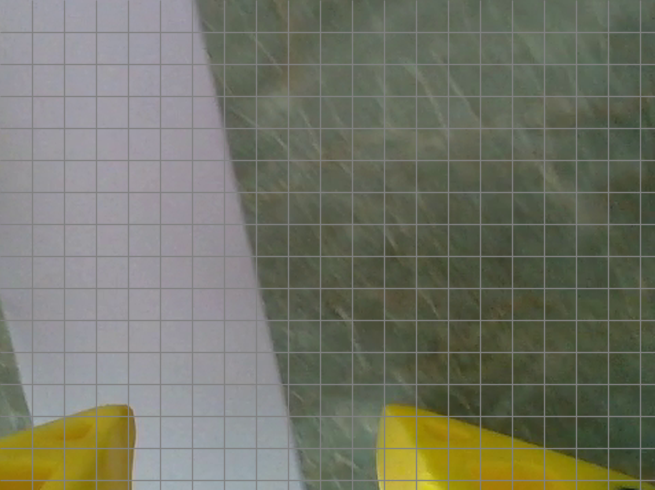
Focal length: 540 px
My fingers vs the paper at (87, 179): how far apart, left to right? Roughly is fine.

4 cm left

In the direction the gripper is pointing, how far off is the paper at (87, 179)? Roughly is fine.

6 cm

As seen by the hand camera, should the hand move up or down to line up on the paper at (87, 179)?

Up

